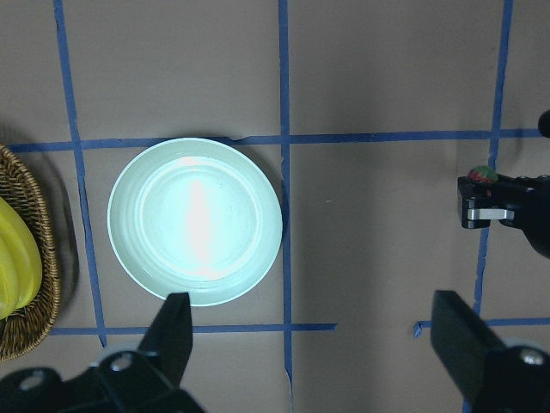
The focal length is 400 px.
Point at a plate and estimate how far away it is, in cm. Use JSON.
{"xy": [195, 223], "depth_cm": 47.1}
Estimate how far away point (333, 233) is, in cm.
48.1
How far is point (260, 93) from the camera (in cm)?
44.5
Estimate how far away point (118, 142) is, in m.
0.456
